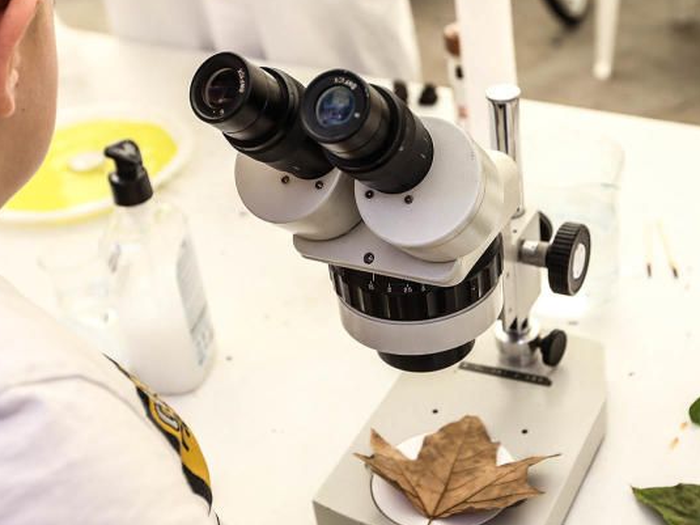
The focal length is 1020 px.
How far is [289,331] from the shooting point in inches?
42.2

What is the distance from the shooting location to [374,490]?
31.8 inches

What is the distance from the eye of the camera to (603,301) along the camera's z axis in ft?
3.36

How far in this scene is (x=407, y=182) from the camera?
0.62 m

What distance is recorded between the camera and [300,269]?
116 centimetres

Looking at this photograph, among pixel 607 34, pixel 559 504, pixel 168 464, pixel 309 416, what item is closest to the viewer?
pixel 168 464

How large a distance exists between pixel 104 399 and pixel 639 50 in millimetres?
3092

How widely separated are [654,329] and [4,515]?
2.31 ft

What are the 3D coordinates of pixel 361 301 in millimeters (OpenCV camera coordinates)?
(8, 27, 699)

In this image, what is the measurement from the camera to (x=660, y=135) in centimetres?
127

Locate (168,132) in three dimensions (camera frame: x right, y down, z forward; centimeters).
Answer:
(-25, -18, 142)

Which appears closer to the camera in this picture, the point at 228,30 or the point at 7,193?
the point at 7,193

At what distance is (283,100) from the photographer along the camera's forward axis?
2.02 ft

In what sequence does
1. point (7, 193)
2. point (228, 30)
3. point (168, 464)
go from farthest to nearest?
point (228, 30), point (7, 193), point (168, 464)

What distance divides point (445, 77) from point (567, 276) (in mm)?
2413

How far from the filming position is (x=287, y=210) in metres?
0.65

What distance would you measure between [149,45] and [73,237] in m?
0.59

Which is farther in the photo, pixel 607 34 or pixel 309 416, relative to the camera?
pixel 607 34

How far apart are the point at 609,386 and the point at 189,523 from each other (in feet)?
1.80

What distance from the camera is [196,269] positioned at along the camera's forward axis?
997mm

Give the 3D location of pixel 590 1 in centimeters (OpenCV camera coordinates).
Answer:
(87, -94, 368)

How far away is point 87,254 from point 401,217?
66 cm

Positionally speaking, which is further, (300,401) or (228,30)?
(228,30)
